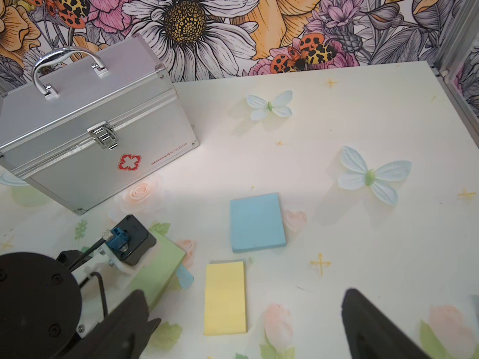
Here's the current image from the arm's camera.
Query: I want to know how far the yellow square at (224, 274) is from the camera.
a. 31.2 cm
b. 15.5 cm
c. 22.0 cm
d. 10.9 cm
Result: a
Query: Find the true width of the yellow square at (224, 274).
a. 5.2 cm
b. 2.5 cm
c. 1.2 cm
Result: a
